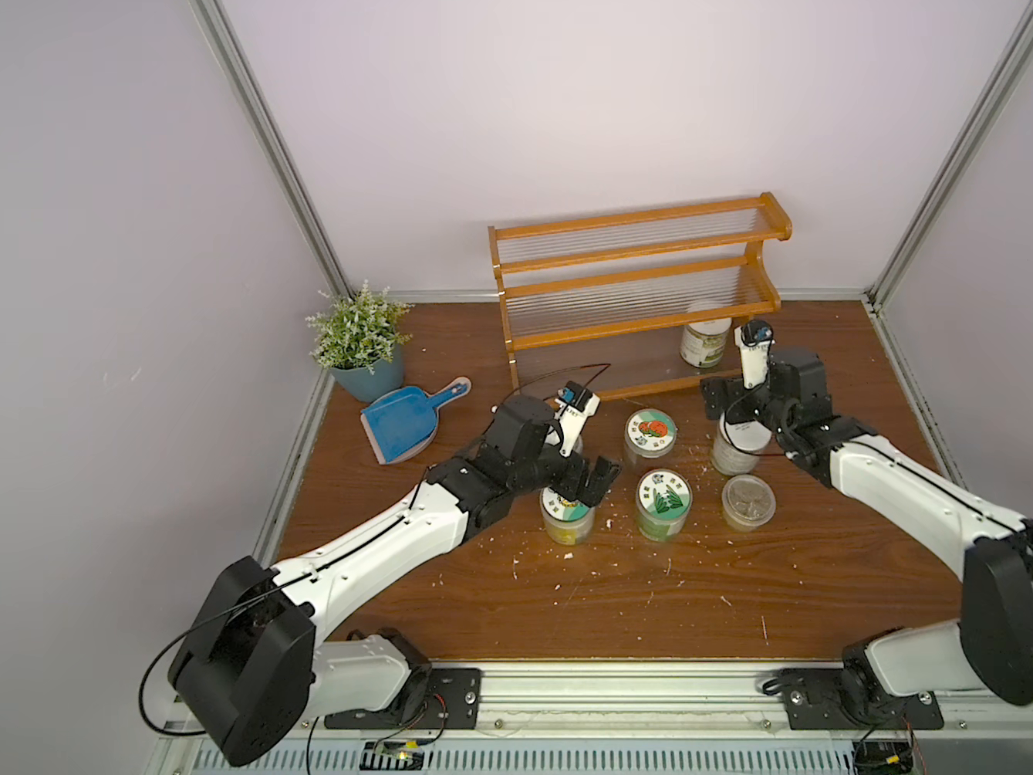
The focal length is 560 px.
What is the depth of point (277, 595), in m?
0.437
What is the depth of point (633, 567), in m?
0.861
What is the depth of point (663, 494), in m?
0.849
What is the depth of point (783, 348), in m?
0.713
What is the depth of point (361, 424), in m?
1.037
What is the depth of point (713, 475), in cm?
96.5
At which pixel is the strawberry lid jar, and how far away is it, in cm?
(649, 433), 91.6 cm
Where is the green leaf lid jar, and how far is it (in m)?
(663, 497), 0.845 m
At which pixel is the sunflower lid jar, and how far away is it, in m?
(565, 522), 0.827 m
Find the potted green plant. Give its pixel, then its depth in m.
(359, 336), 0.972 m
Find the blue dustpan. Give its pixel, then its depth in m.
(399, 422), 1.028 m
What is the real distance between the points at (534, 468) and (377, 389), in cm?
48.8
